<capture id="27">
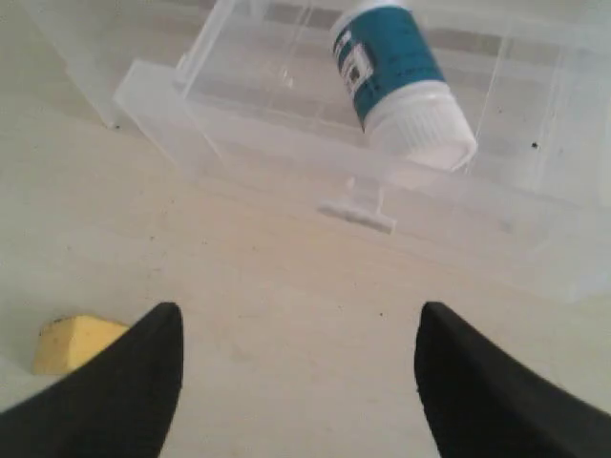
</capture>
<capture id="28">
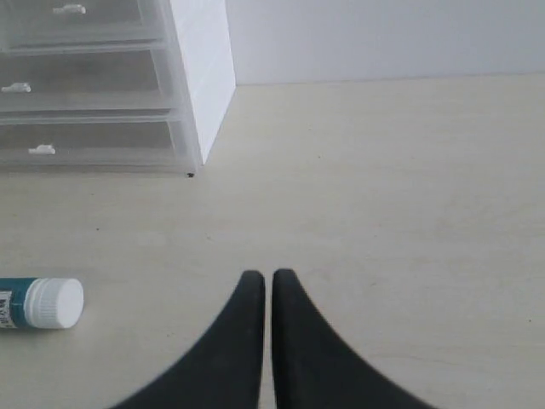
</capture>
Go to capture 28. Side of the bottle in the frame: left.
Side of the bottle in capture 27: right.
